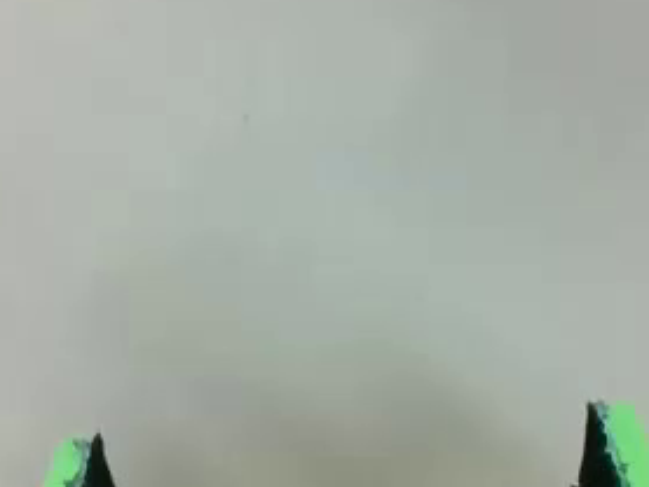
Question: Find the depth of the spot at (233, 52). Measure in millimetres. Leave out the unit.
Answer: 248

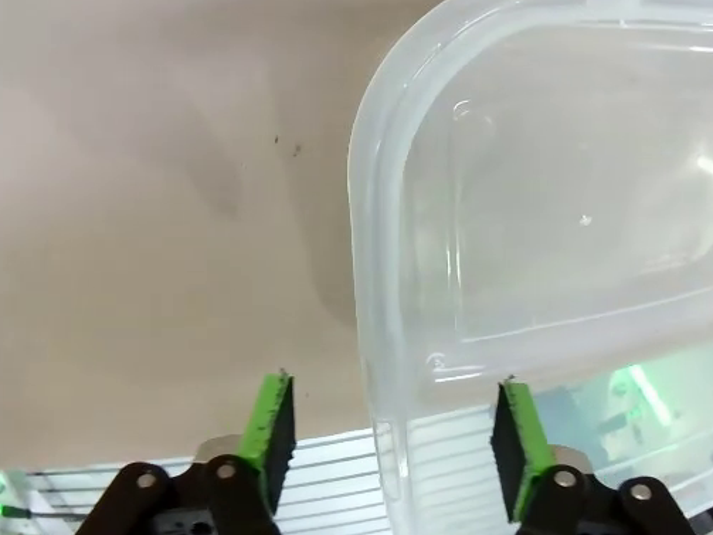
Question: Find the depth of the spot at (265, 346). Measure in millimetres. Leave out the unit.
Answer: 223

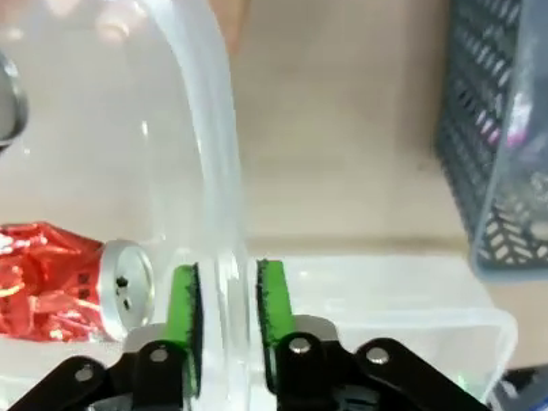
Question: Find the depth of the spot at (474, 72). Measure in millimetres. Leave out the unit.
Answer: 280

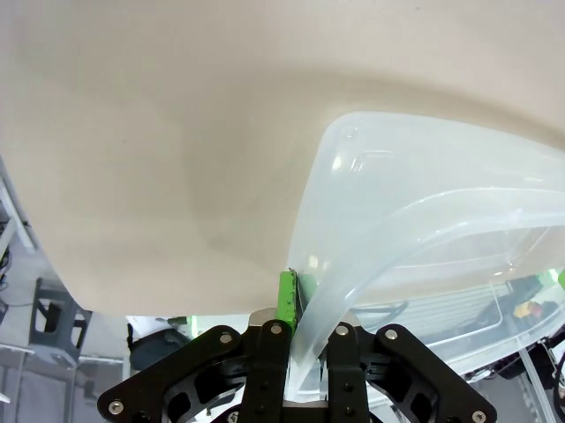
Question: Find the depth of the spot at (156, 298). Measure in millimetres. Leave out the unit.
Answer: 259

